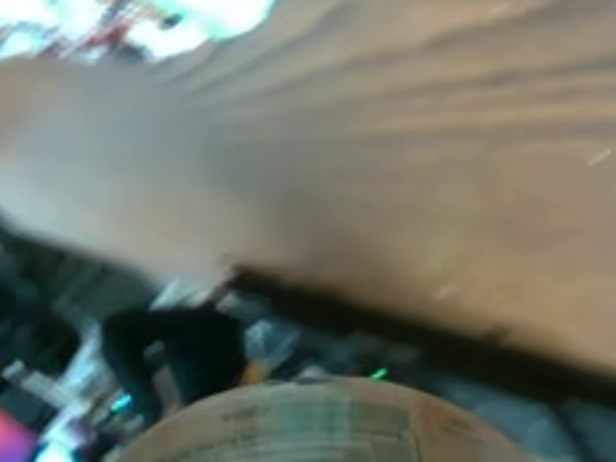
**Question:** Is the camera more than 9 inches away from the spot at pixel (3, 38)?
**Answer:** yes

**Question:** If I'm looking through this camera, how far away is the spot at pixel (463, 250)? In inches, please. Roughly is fine.
**Answer:** 14

**Question:** Check if the spot at pixel (75, 14) is closer to camera than the spot at pixel (338, 357).
**Answer:** yes

**Question:** Need the closer of the spot at pixel (439, 373) and the spot at pixel (450, 439) to the camera.
**Answer:** spot at pixel (450, 439)

**Question:** Estimate the distance between the camera and the spot at pixel (463, 49). In inches, please. Roughly is fine.
**Answer:** 10

